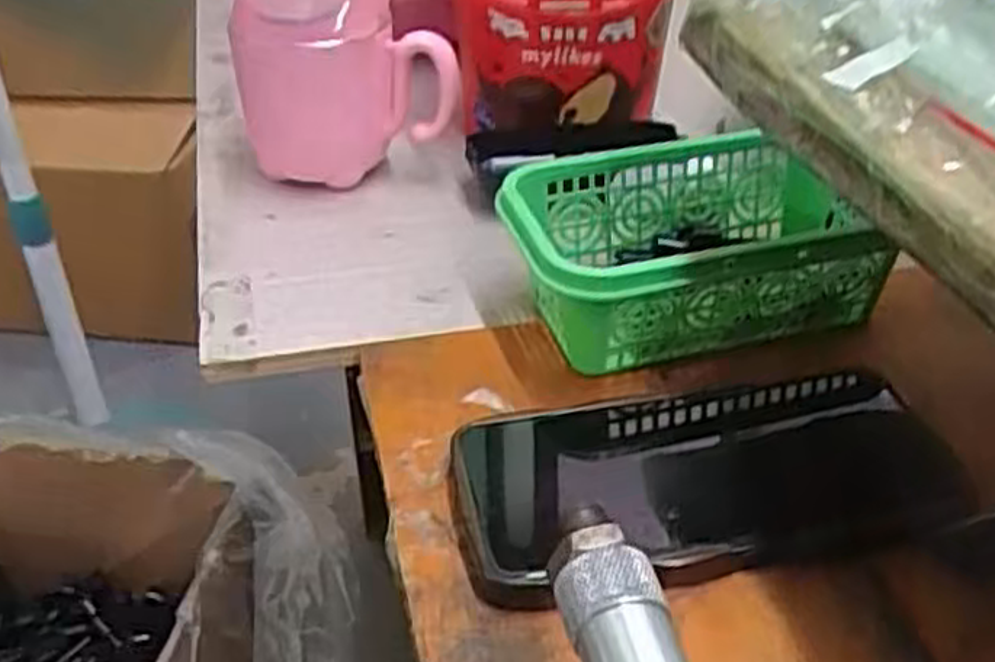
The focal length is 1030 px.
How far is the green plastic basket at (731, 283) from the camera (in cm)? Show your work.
Endpoints: (537, 311), (888, 241)
Physical size ≈ 15.0 cm
Size in pixels = √((888 - 537)² + (311 - 241)²) = 358 px
Distance from the camera = focal length · physical size / size in pixels = 1030 · 15.0 / 358 = 43.2 cm
